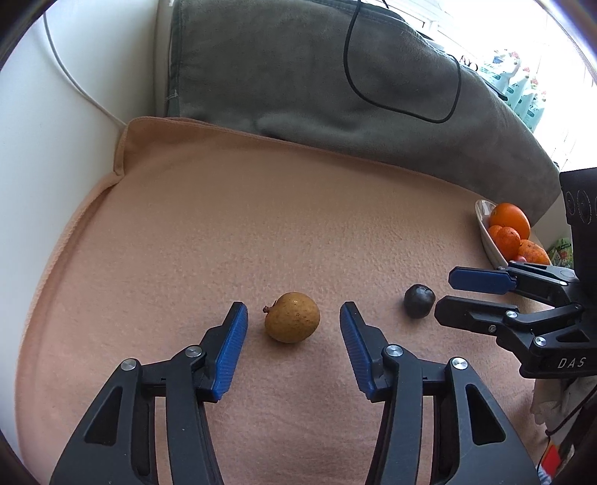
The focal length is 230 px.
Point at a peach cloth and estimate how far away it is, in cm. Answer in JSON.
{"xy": [212, 216], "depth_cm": 16.7}
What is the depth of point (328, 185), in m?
0.223
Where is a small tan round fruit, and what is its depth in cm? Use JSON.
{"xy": [293, 317], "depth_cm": 11.1}
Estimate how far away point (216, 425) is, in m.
0.082
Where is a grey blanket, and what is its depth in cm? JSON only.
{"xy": [256, 66], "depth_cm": 18.6}
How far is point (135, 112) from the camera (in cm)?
17.4
